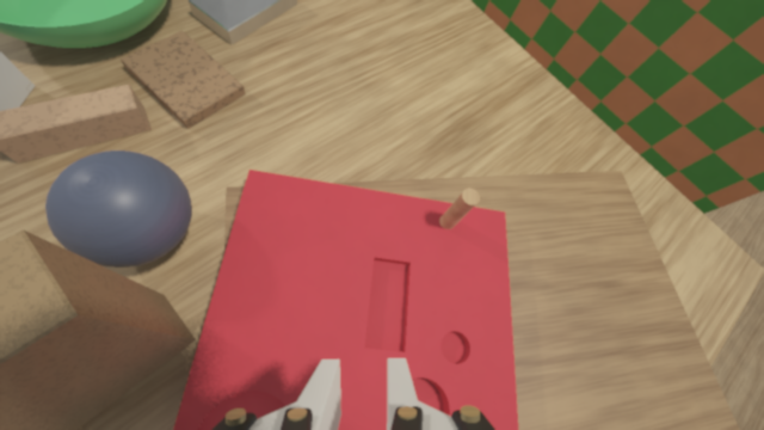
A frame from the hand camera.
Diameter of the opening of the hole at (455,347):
1.8 cm
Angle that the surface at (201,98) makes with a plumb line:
90°
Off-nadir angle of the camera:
25°
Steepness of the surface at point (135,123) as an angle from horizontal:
90°
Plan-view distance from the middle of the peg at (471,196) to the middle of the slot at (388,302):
6.8 cm
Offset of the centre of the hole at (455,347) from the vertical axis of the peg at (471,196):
7.9 cm
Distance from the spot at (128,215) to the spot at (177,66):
14.5 cm
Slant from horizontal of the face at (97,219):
34°
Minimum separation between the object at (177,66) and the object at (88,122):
1.0 cm
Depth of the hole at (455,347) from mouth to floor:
0.7 cm
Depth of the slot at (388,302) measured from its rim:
0.7 cm
